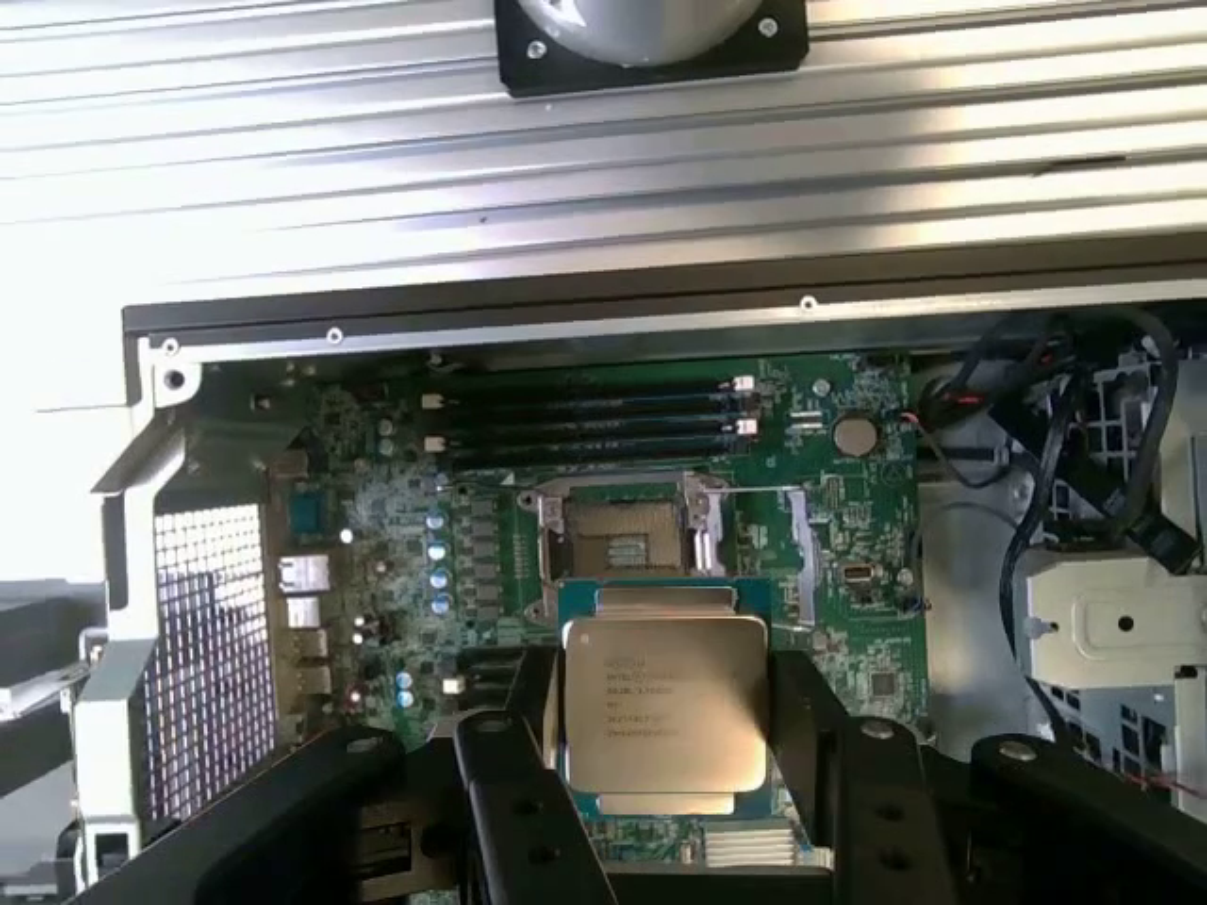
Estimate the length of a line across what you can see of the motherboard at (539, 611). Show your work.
Physical span ≈ 29.5 cm
Endpoints: (288, 614), (922, 608)
Apparent span = √((922 - 288)² + (614 - 608)²) = 634 px
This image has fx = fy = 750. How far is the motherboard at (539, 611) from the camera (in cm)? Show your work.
Depth = focal length · physical span / apparent span = 750 · 29.5 / 634 = 34.9 cm
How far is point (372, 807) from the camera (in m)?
0.094
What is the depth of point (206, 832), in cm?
8.1
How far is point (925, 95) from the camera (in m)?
0.379
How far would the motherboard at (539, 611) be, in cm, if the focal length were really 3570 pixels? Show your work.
Depth = focal length · physical span / apparent span = 3570 · 29.5 / 634 = 166.1 cm
